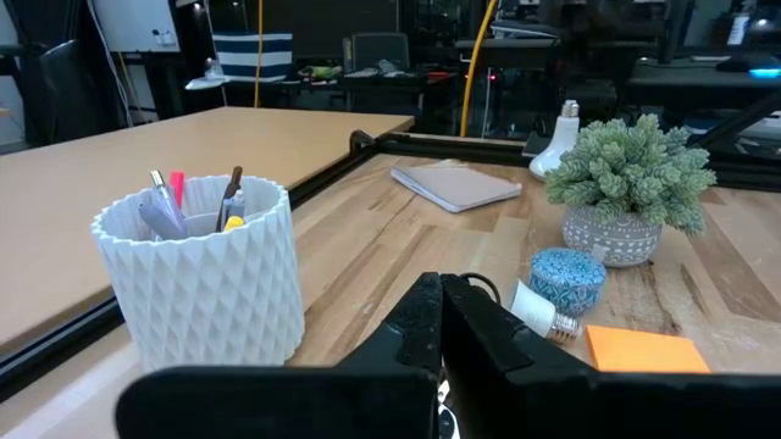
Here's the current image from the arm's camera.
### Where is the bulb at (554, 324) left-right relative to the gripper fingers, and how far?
117 mm to the right

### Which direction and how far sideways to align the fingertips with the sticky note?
165 mm to the right

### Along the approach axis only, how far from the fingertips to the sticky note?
149 mm

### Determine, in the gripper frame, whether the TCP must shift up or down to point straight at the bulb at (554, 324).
down

